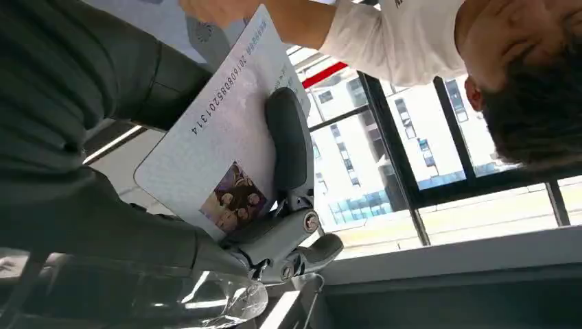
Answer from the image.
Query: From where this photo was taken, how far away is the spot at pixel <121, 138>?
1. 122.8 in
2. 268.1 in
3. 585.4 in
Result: 1
